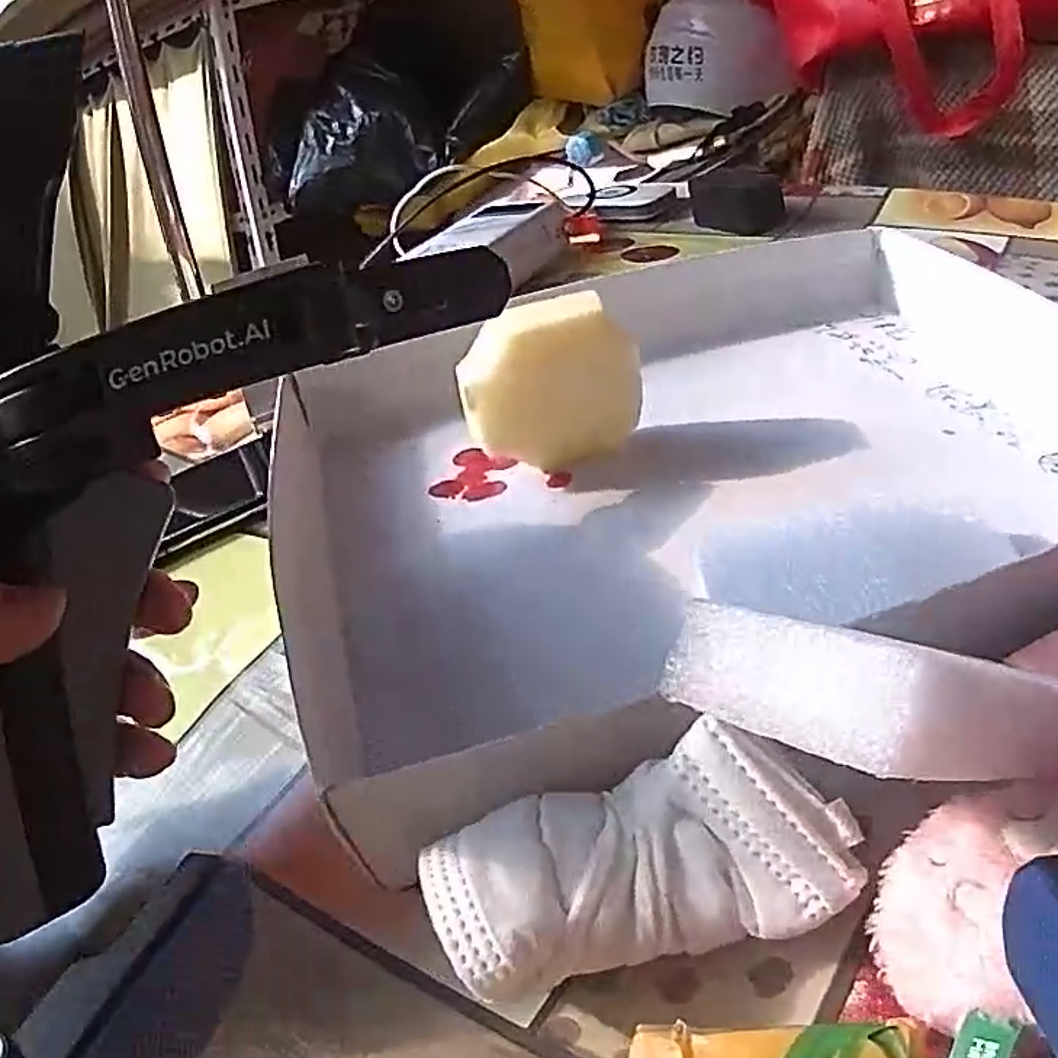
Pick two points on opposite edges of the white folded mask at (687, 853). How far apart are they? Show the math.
Real span ≈ 7.7 cm
Edge pixels: (449, 960), (822, 794)
Span in pixels = √((822 − 449)² + (960 − 794)²) = 408 px
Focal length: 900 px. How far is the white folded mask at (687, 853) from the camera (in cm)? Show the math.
Distance = focal length × real span ÷ span in pixels = 900 × 7.7 ÷ 408 = 17.0 cm
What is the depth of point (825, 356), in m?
0.386
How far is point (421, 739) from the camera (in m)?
0.237
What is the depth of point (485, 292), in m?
0.201
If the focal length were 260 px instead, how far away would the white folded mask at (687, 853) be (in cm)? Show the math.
Distance = focal length × real span ÷ span in pixels = 260 × 7.7 ÷ 408 = 4.9 cm
